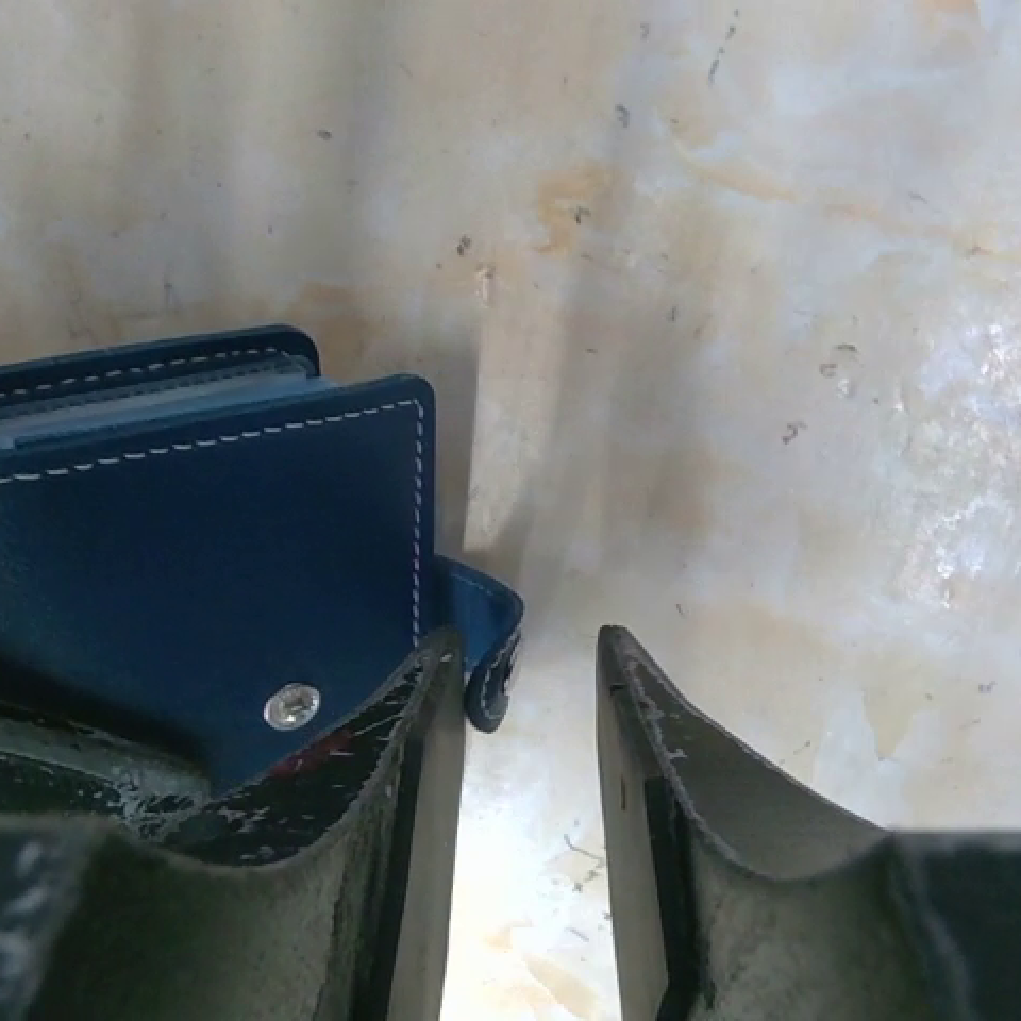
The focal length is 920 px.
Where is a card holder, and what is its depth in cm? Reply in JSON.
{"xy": [126, 532], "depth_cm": 11.6}
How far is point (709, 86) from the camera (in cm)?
13.5
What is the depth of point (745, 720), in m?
0.165
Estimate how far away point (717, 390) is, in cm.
14.8
